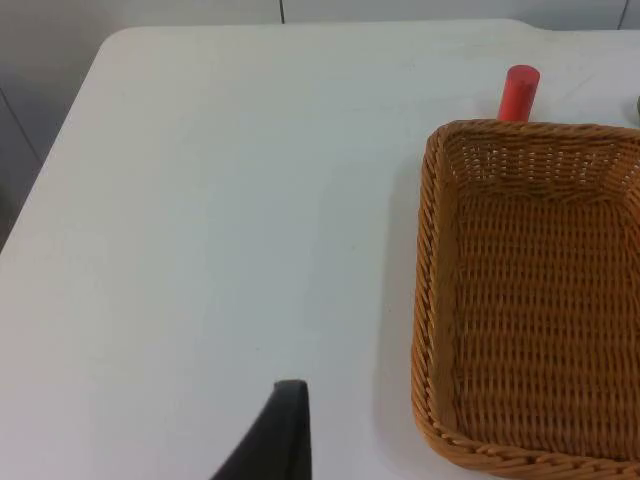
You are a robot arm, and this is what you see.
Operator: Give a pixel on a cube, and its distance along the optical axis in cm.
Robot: No cube in this image
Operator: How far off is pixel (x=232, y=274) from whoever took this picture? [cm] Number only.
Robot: 51.7
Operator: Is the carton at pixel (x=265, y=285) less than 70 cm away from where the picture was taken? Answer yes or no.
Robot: Not in the image
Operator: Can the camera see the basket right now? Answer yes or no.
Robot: Yes
